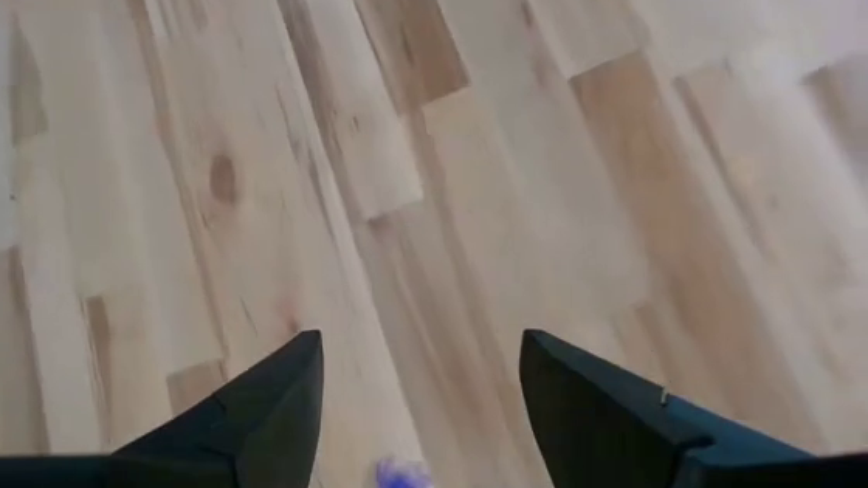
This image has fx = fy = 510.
Query: Tell me the along-axis distance from the gripper's tips to the purple spider decoration. Measure in cm. No need to be exact.
Result: 10 cm forward.
Query: State the up/down offset of the purple spider decoration from the gripper's pointing line in the end effector's frame. Measure in cm. No need to be exact.
Result: 13 cm down in the wrist view.
